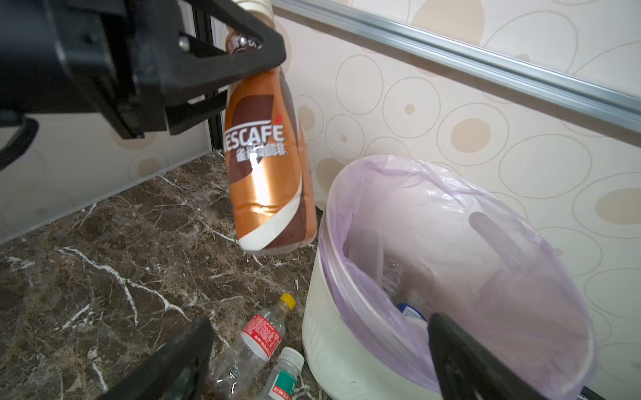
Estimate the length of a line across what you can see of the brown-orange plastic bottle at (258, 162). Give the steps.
Actual size ≈ 5.2 cm
Edge pixels: (227, 167), (308, 156)
Size in the image = √((308 - 227)² + (167 - 156)²) = 82 px
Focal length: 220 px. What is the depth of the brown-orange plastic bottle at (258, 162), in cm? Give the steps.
Depth = focal length × actual size / size in the image = 220 × 5.2 / 82 = 14.0 cm
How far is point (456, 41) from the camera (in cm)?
32.2
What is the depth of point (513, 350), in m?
0.222
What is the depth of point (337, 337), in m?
0.231
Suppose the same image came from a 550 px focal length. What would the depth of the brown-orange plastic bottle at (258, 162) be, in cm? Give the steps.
Depth = focal length × actual size / size in the image = 550 × 5.2 / 82 = 34.9 cm
